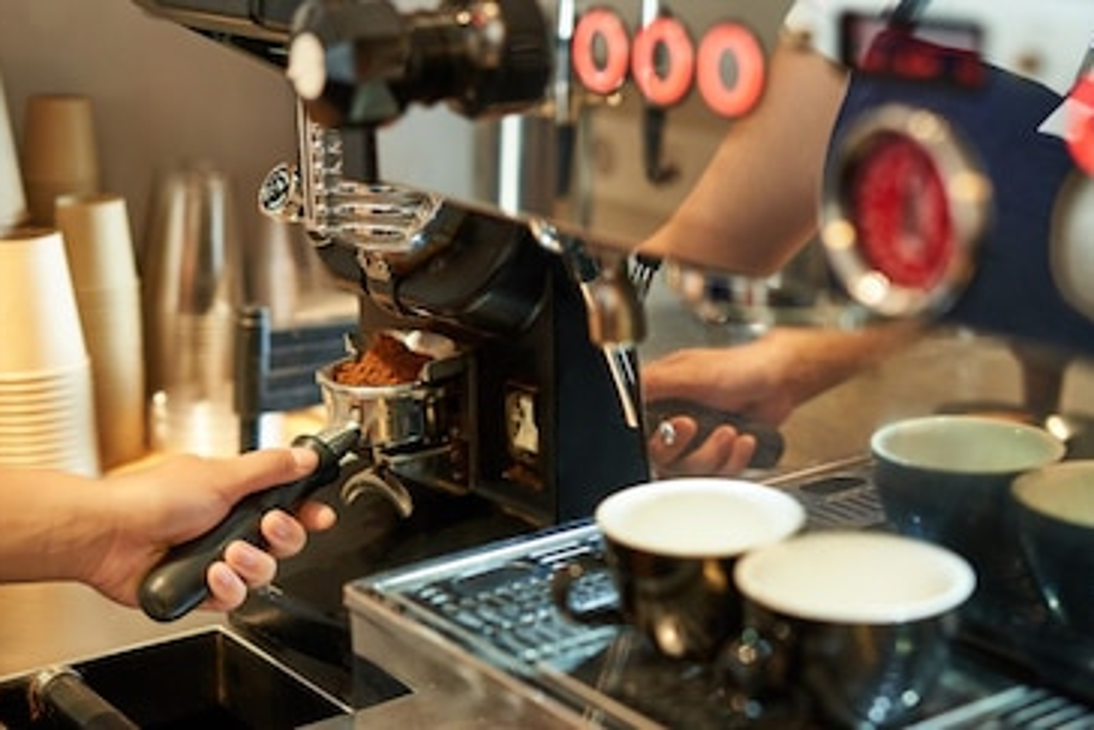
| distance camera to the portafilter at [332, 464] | 5 ft |
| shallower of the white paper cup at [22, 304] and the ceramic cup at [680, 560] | the ceramic cup |
